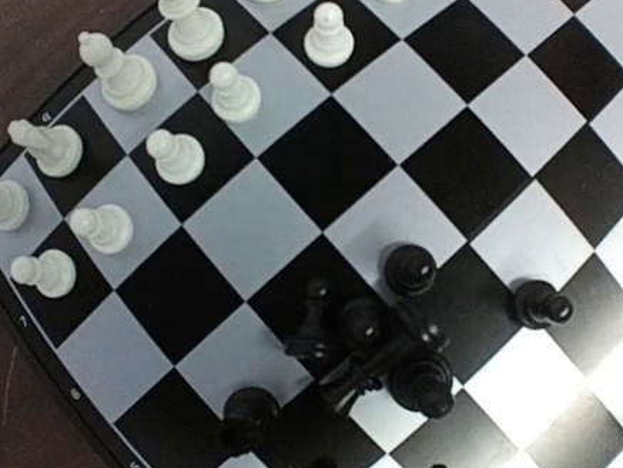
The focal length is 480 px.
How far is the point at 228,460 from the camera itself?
140 mm

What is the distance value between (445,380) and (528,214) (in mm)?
59

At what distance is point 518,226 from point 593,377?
0.191ft

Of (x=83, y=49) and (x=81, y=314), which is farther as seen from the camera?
(x=81, y=314)

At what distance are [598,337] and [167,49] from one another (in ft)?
0.580

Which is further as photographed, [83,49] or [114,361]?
[114,361]

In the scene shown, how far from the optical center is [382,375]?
0.132 meters

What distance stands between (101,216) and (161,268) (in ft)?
0.083

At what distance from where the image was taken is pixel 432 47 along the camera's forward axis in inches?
5.93

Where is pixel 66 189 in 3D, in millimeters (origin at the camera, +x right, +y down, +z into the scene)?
(-85, -15, 152)

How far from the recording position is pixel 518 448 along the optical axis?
13.5cm

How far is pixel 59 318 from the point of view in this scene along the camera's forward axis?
0.148m

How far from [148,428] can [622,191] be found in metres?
0.179

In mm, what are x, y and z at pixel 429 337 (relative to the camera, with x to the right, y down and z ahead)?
(32, 28, 124)

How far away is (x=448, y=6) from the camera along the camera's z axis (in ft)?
0.499

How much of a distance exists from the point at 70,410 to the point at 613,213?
0.649 feet

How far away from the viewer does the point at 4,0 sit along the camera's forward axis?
183 mm

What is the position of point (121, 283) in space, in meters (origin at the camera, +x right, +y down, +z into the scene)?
(-0.062, 0.016, 0.148)

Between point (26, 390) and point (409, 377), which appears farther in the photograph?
point (26, 390)

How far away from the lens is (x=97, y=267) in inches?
5.87

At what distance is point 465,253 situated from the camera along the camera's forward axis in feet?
0.468
